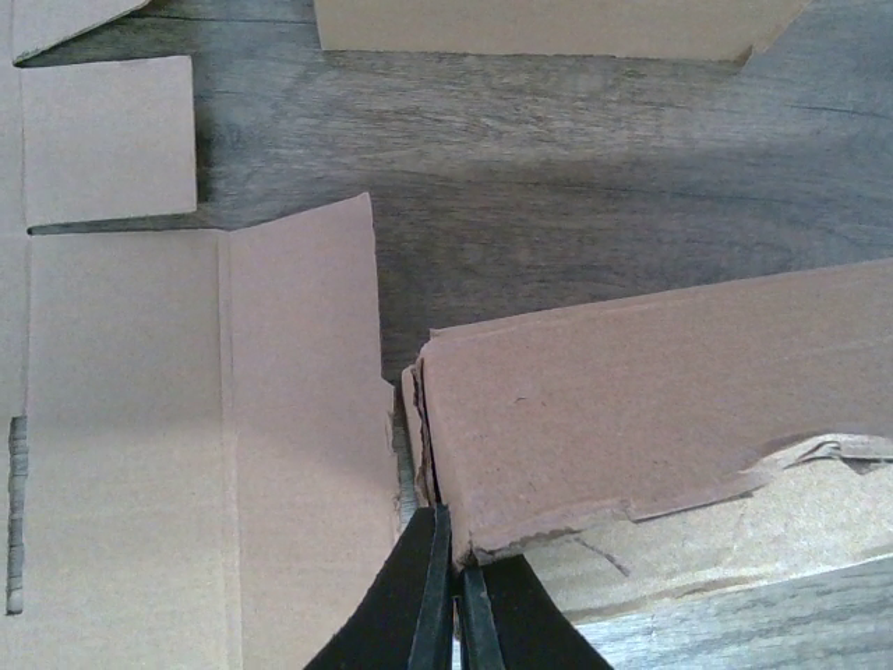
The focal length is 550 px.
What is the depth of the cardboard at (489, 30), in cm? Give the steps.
True size ≈ 18.2 cm
Edges: (320, 30), (783, 30)
Apparent size = 783 - 320 = 463 px
Depth = focal length · true size / apparent size = 550 · 18.2 / 463 = 21.6 cm
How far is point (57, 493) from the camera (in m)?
0.17
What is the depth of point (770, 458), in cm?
9.4
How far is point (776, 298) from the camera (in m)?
0.13
